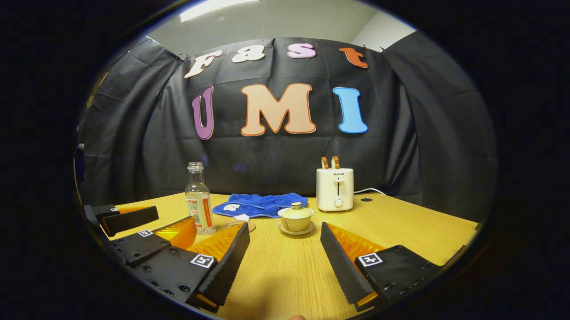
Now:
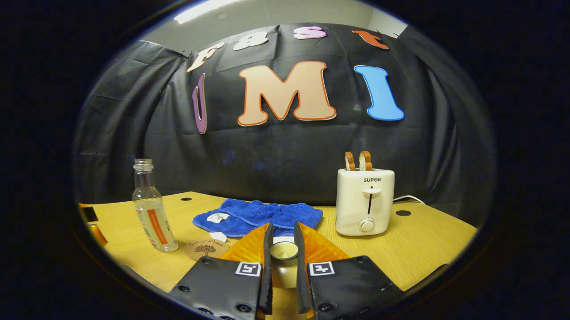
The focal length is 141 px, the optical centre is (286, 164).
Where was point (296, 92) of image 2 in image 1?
[287, 111]
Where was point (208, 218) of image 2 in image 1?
[225, 208]
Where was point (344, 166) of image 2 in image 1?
[320, 166]
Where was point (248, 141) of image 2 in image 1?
[248, 148]
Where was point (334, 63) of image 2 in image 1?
[318, 85]
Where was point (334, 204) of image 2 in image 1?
[314, 193]
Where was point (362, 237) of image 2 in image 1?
[337, 212]
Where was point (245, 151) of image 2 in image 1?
[245, 156]
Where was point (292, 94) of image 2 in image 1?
[284, 111]
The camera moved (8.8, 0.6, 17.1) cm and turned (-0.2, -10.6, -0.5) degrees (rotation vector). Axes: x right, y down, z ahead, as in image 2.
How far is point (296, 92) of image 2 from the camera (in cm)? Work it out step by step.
In image 1: (287, 111)
Lens distortion: too large to triangulate
Depth by eye: about 46.0 cm
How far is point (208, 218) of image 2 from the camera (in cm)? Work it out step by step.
In image 1: (225, 208)
Lens distortion: too large to triangulate
Depth by eye: about 34.7 cm
